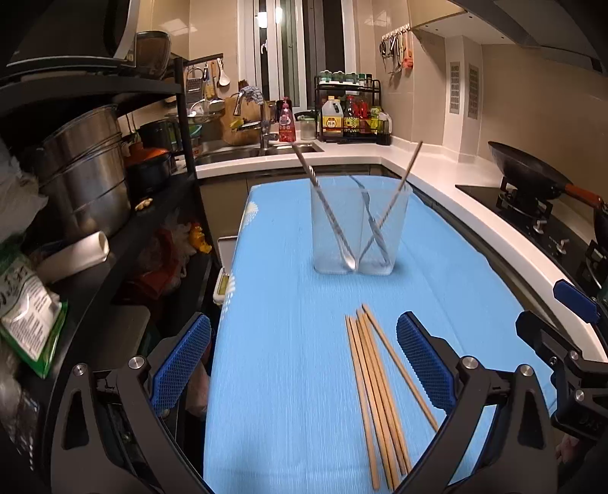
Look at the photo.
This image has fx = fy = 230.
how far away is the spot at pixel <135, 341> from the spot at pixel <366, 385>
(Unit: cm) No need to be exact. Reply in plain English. That's roughly 54 cm.
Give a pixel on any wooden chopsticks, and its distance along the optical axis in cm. <374, 387>, 22 cm
